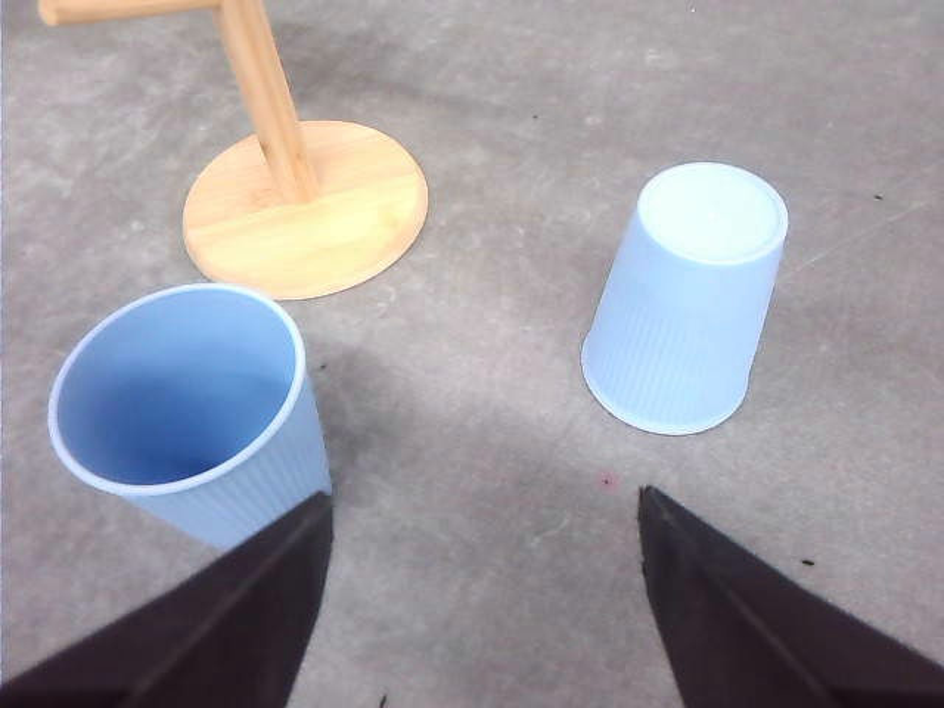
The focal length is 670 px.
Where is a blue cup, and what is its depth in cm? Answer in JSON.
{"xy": [185, 413], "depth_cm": 28.1}
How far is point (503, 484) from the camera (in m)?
0.313
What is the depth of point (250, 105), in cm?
35.4
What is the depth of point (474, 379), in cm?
34.6
